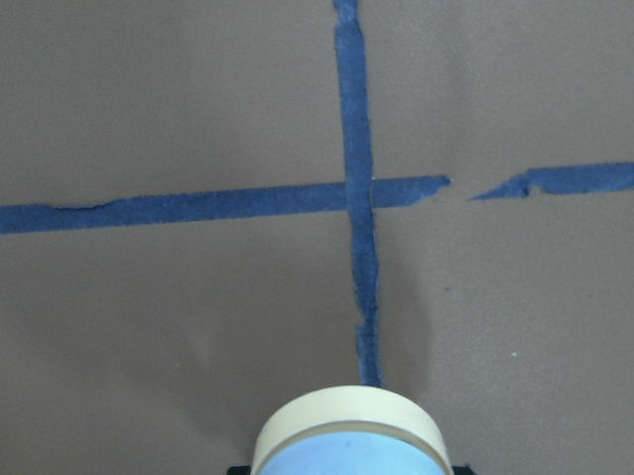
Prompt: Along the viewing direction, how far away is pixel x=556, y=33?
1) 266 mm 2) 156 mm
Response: 2) 156 mm

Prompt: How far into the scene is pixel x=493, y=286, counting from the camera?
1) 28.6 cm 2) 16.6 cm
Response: 2) 16.6 cm

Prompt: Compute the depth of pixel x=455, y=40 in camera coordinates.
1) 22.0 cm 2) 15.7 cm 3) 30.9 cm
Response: 2) 15.7 cm

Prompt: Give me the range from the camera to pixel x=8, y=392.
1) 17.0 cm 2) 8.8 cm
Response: 1) 17.0 cm

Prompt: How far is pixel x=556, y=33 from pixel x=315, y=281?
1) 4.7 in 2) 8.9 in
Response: 1) 4.7 in

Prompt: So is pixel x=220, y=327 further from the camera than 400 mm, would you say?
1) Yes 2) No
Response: 2) No

